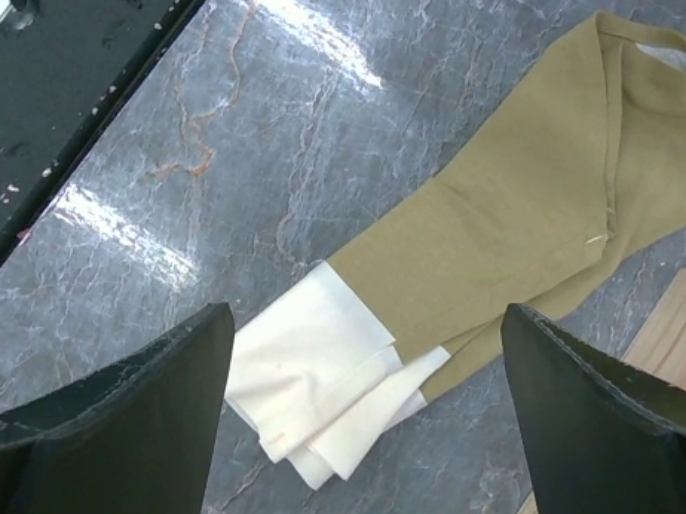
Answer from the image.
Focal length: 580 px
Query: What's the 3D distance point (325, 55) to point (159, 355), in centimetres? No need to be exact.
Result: ~18 centimetres
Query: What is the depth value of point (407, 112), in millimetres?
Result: Approximately 265 millimetres.
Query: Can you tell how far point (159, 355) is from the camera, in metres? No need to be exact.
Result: Somewhere near 0.11 metres.
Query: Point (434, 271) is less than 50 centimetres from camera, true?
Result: yes
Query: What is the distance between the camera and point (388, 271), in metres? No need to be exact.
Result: The depth is 0.26 metres.
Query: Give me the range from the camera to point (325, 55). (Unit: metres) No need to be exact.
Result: 0.26 metres or so.
